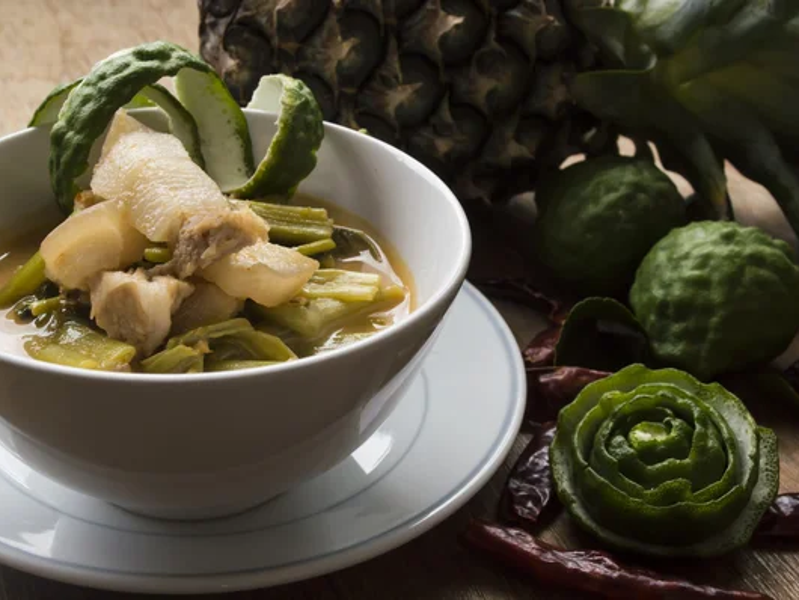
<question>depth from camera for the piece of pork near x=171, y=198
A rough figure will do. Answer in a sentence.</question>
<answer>The piece of pork near x=171, y=198 sits about 43 centimeters away.</answer>
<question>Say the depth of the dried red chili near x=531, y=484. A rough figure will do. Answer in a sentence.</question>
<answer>The dried red chili near x=531, y=484 sits about 47 centimeters away.</answer>
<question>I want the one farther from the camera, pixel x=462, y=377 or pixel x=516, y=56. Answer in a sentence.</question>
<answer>Pixel x=516, y=56 is deeper.</answer>
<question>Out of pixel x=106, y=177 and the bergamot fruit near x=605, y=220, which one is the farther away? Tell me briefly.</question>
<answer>Probably the bergamot fruit near x=605, y=220.</answer>
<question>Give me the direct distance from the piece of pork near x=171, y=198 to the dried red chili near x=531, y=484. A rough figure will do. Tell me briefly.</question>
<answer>Somewhere around 13 centimeters.</answer>
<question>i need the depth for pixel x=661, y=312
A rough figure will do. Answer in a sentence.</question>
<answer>That's 52 centimeters.</answer>
